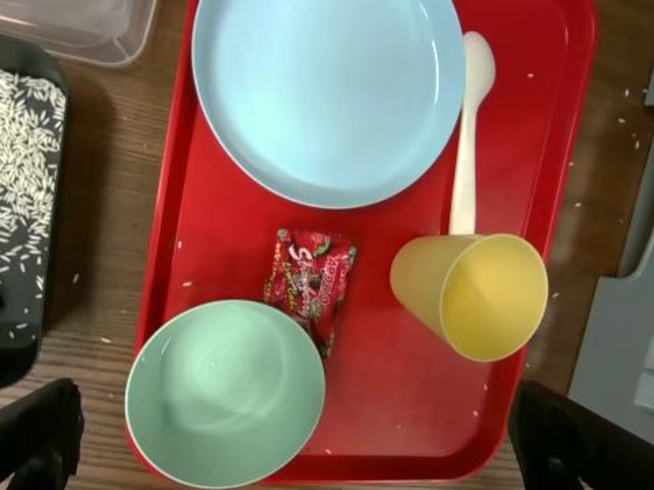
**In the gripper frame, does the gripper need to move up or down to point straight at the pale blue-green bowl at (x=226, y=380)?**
down

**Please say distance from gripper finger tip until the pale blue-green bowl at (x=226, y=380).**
22.7 cm

